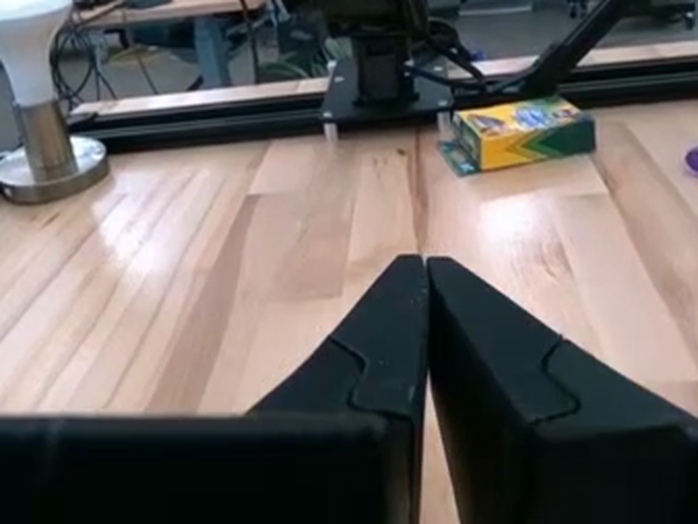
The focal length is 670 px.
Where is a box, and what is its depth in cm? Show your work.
Pixel: (529, 131)
Opposite edges: (444, 145), (591, 122)
Apparent size = √((591 - 444)² + (145 - 122)²) = 149 px
Physical size ≈ 12.3 cm
Distance = focal length · physical size / apparent size = 670 · 12.3 / 149 = 55.3 cm
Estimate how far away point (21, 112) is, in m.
0.581
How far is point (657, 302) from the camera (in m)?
0.363
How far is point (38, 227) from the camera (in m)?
0.541
